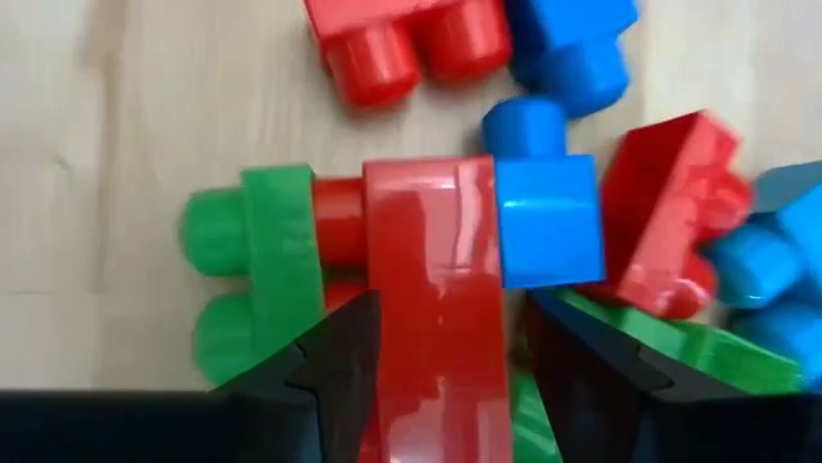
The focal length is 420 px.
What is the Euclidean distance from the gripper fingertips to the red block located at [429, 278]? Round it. 1 centimeter
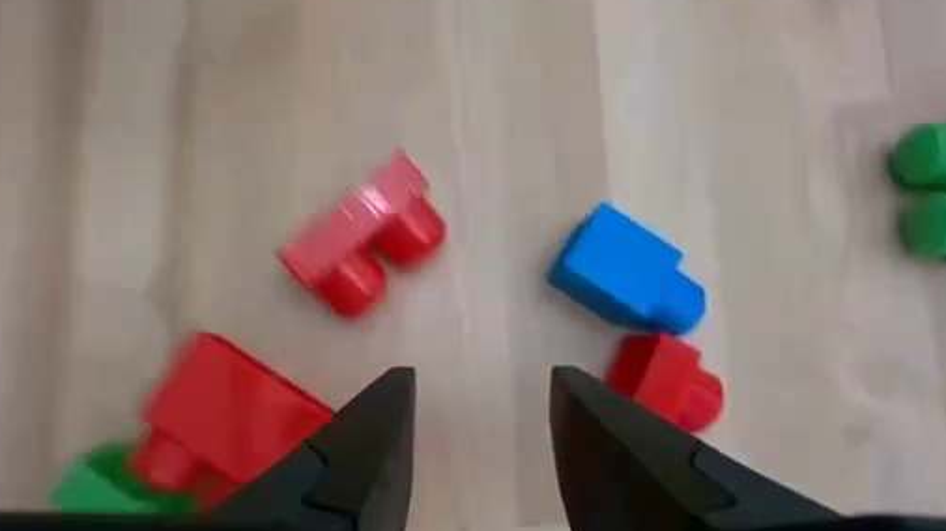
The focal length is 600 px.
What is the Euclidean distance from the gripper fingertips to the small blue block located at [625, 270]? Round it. 14 centimeters
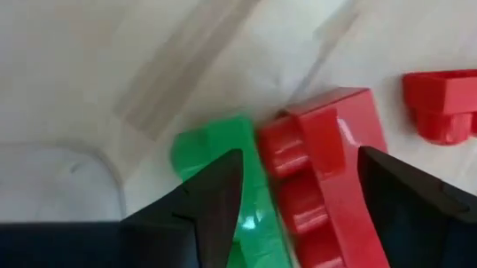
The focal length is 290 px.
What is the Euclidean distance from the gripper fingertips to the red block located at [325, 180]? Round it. 3 centimeters
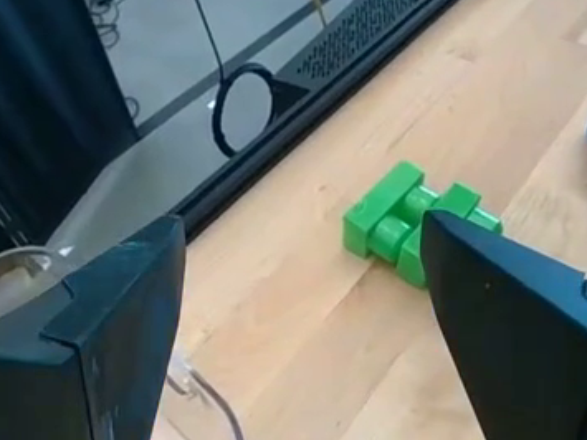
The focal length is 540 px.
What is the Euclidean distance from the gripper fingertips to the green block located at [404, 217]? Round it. 25 centimeters
